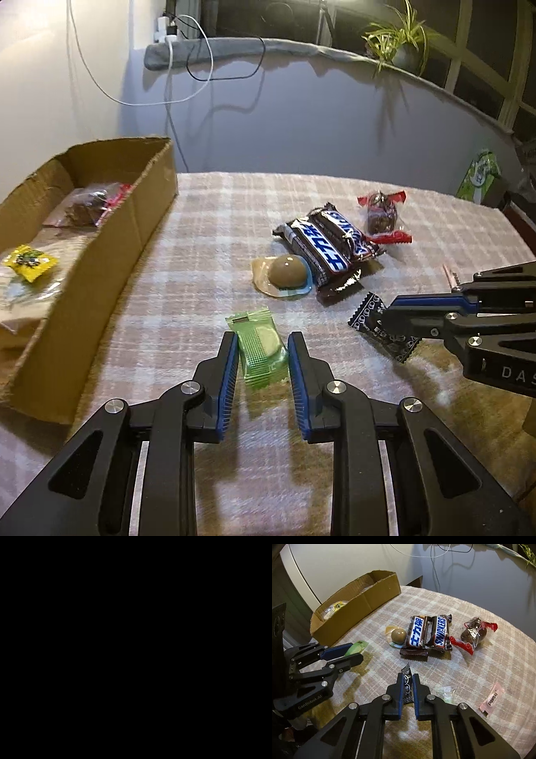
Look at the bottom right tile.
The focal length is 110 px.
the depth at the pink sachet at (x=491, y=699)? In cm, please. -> 9.6
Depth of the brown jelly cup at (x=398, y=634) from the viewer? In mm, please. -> 171
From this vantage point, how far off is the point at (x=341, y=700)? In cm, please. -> 14.3
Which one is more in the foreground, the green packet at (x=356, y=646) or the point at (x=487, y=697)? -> point at (x=487, y=697)
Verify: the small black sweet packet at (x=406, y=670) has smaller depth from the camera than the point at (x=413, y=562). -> Yep.
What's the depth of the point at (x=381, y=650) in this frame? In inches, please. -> 7.1
